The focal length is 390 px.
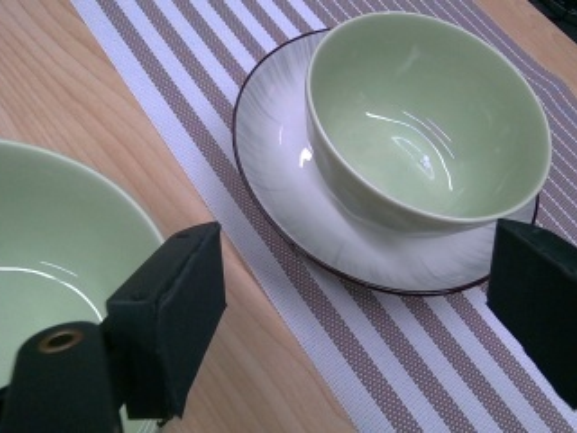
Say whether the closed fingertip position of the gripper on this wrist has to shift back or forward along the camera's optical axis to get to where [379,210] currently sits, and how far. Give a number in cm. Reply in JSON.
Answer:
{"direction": "forward", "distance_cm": 5.8}

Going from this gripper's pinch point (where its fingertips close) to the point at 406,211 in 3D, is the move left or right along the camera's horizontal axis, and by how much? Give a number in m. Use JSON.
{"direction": "right", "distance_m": 0.029}

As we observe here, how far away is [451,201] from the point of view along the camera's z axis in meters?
0.237

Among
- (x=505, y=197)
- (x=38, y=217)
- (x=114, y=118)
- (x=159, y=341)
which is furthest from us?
(x=114, y=118)

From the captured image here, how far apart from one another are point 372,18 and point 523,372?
209 mm

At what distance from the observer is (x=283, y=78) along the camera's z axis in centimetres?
24.4

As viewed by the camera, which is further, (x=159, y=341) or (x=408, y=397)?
(x=408, y=397)

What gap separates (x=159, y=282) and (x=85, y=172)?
0.081 metres

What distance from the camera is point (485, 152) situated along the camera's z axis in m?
0.217

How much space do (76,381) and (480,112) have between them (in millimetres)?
230

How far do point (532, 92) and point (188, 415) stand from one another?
0.756 ft

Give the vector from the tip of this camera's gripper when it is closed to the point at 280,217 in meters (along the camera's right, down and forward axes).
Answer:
(-0.023, -0.006, 0.093)

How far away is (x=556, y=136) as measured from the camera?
28.6 centimetres

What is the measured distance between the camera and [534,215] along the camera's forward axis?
0.699 feet

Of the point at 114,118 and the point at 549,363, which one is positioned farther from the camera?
the point at 114,118

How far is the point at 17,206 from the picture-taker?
0.152 m

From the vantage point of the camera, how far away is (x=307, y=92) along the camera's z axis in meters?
0.171

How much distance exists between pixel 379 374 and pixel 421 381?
0.023 metres

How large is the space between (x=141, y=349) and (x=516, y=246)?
0.253ft

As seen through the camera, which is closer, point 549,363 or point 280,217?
point 549,363

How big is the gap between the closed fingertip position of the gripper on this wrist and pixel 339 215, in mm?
114

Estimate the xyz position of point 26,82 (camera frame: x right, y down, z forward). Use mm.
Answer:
(-151, -78, 241)

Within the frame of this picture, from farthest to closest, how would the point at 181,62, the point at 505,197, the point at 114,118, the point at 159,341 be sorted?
the point at 181,62 > the point at 114,118 > the point at 505,197 > the point at 159,341

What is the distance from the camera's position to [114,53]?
0.258m

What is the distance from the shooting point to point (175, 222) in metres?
0.216

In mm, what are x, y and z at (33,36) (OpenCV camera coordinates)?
(-156, -111, 256)

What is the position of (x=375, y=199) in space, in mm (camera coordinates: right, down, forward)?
(37, -7, 160)
